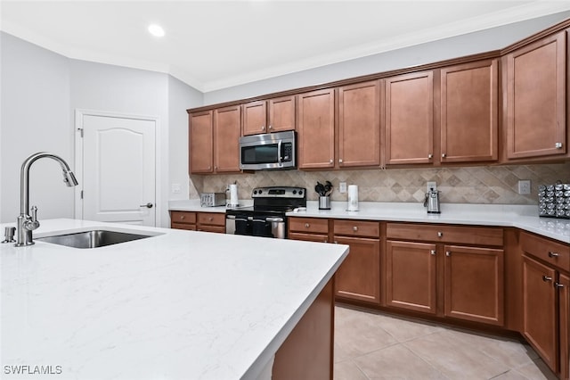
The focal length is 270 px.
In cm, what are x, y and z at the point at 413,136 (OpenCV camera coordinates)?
(122, -50, 257)

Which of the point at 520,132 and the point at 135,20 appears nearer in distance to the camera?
the point at 520,132

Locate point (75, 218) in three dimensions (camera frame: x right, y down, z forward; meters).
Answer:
(-2.49, 0.33, 3.21)

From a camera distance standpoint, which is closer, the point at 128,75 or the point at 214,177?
the point at 128,75

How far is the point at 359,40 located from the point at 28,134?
12.0ft

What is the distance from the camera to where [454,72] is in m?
2.40

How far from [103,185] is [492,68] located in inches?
166

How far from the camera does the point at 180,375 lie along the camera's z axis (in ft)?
1.23

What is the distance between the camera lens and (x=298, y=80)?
3506mm

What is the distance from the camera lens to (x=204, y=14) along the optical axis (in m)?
2.58

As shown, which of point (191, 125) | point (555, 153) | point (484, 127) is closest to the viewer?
point (555, 153)

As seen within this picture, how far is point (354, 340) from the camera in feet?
6.93

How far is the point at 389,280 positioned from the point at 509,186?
140 cm

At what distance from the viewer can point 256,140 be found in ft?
11.0

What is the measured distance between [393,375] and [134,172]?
3463 mm

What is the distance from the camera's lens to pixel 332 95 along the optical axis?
9.63ft

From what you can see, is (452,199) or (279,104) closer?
(452,199)

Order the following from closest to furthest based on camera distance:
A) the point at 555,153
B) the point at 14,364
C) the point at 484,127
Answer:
1. the point at 14,364
2. the point at 555,153
3. the point at 484,127

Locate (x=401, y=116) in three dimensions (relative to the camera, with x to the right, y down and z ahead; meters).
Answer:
(1.12, -0.71, 2.61)

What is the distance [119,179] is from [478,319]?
3.98 meters

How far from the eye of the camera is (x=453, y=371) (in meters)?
1.74

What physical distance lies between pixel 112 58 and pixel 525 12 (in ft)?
14.3

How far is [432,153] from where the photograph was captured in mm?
2508
